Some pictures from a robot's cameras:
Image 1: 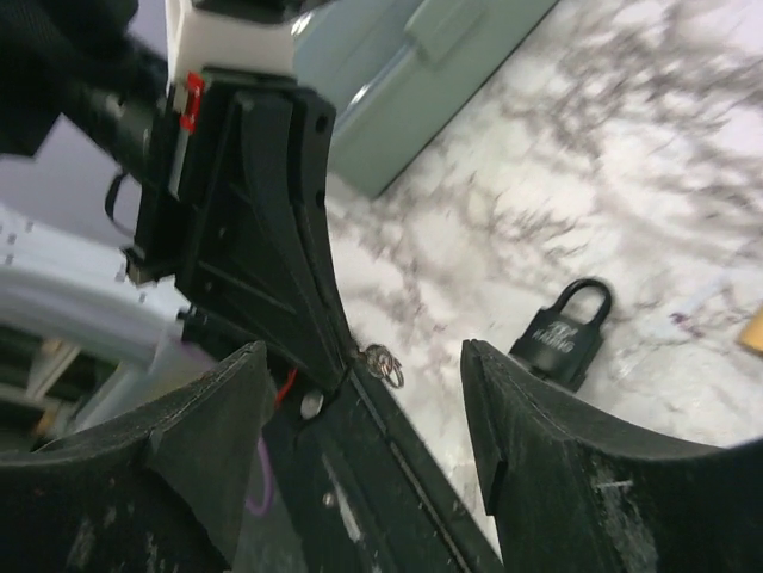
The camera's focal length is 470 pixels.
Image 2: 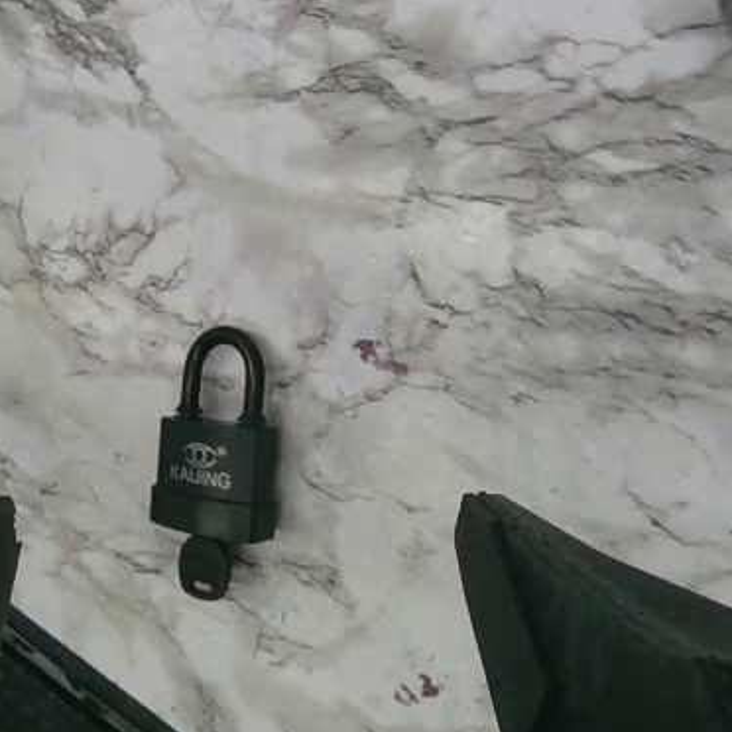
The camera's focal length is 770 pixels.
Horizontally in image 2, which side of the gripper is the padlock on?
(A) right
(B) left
B
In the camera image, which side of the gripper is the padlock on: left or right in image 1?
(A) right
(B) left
A
